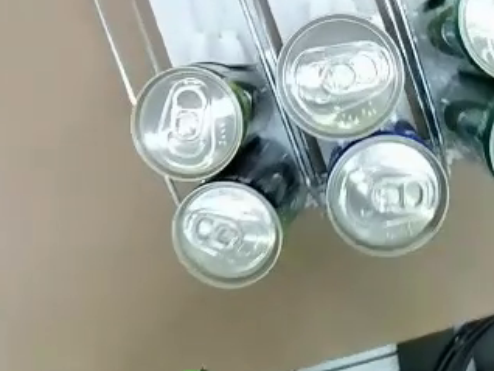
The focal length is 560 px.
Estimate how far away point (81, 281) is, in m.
0.40
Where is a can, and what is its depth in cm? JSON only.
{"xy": [339, 70], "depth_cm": 22.0}
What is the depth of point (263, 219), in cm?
25.5
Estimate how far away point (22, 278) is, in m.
0.41
